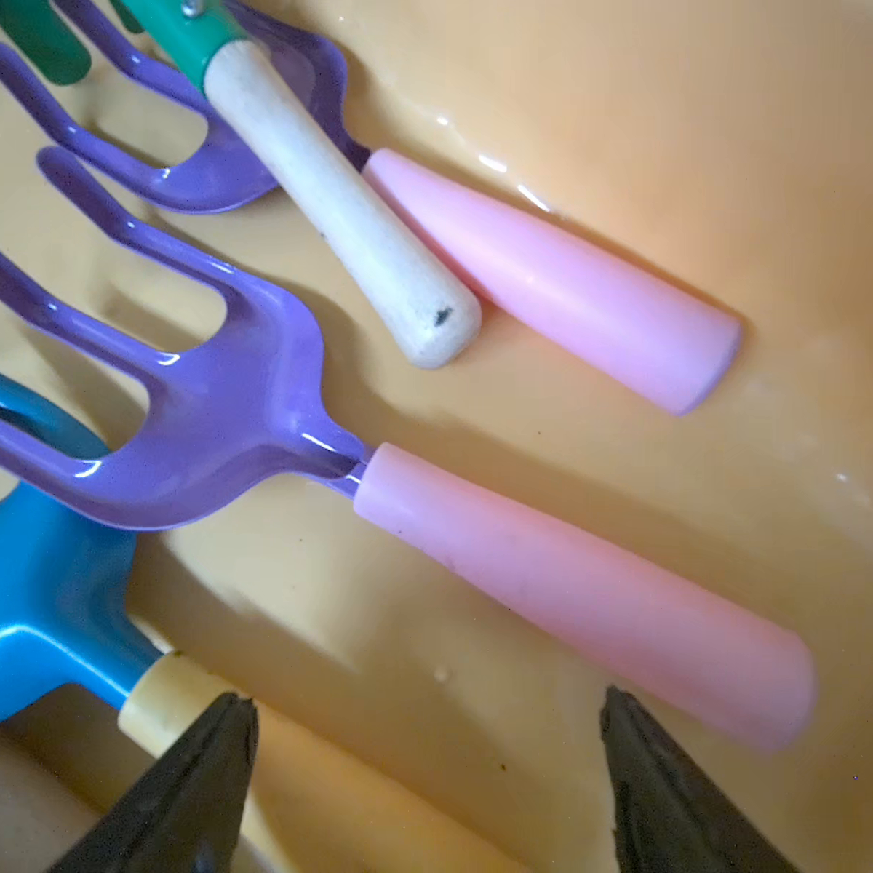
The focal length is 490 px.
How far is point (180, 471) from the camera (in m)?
0.120
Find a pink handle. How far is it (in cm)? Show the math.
Location: (644, 623)
Edges: (360, 483), (811, 709)
Size in the image = √((811 - 360)² + (709 - 483)²) = 504 px
Real size ≈ 10.5 cm
Depth = focal length · real size / size in the image = 490 · 10.5 / 504 = 10.2 cm
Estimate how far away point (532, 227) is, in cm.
12.1
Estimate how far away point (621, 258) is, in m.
0.121
